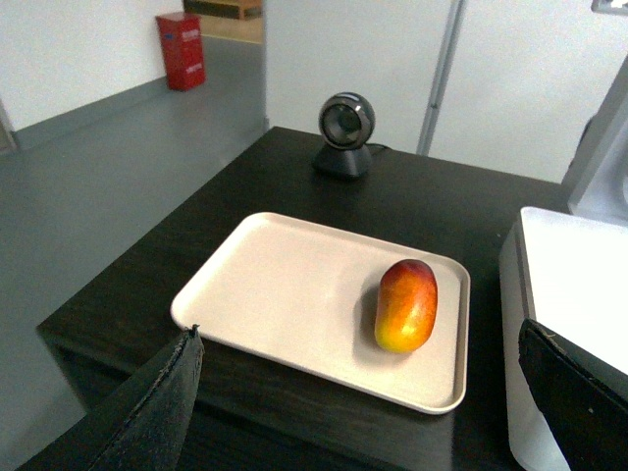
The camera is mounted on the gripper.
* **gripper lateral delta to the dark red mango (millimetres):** right 73
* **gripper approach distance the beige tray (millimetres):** 297
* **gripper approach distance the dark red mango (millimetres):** 219
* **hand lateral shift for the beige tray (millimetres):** left 51
